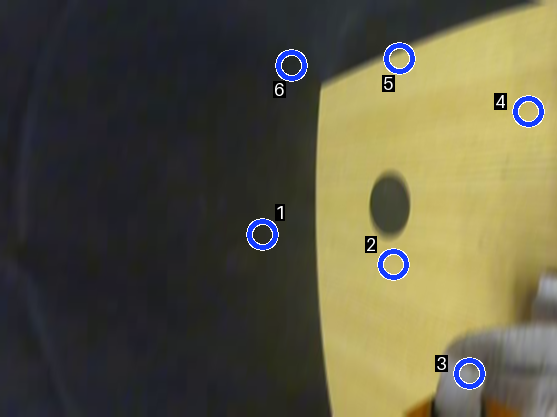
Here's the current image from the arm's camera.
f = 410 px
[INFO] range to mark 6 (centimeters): 40.7
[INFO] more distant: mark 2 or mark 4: mark 2
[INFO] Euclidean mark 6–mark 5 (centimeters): 12.9
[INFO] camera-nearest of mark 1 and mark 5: mark 5
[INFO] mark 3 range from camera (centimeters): 12.0
